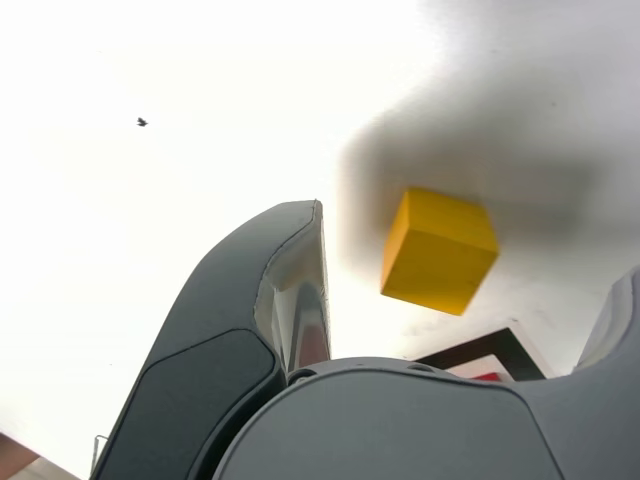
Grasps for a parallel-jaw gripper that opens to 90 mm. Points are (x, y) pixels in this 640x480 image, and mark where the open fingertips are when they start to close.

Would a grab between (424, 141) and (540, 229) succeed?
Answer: No

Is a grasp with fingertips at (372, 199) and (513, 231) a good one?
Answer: Yes

